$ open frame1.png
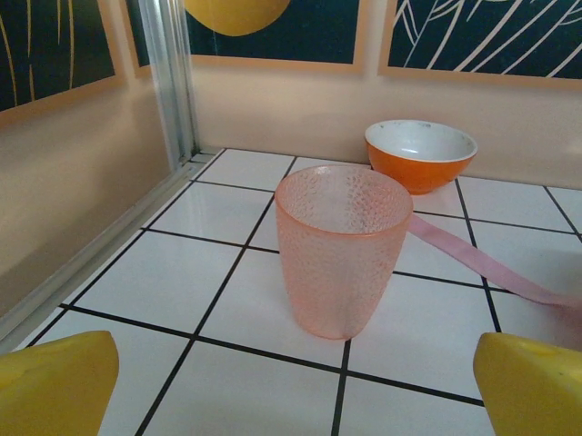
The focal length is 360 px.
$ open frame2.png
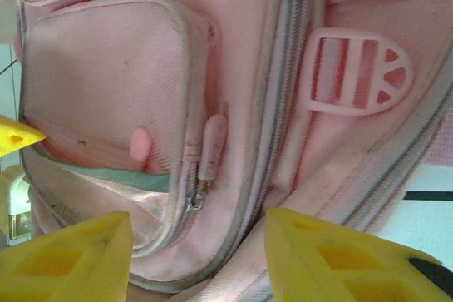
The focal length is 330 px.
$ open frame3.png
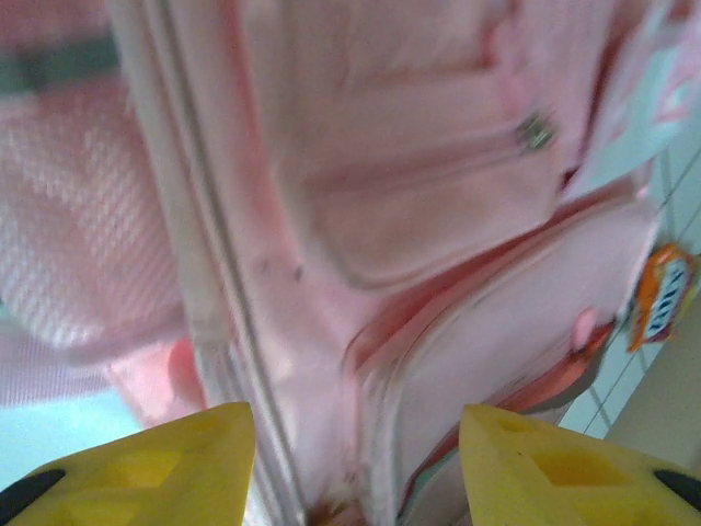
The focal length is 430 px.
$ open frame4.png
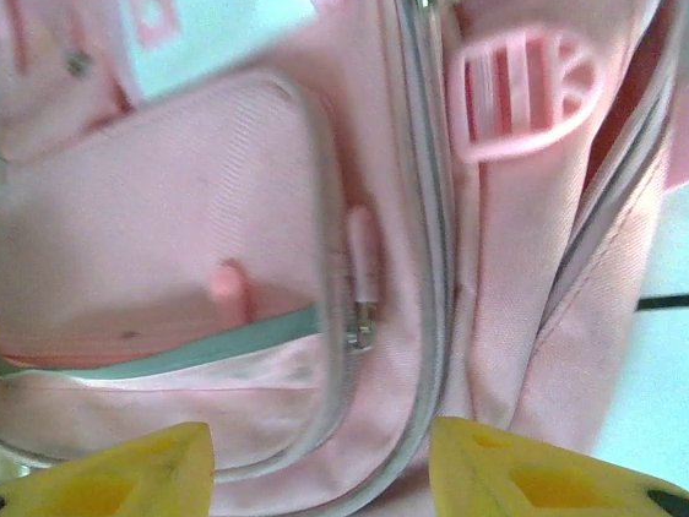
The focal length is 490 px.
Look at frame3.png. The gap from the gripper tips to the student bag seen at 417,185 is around 0.07 m.
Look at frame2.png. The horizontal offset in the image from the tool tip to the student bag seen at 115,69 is 0.05 m to the left.
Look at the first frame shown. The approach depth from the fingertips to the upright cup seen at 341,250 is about 0.08 m.
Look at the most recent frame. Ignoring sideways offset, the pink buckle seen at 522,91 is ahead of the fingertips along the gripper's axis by 0.07 m.
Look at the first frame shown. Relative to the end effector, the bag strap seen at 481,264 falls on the right.
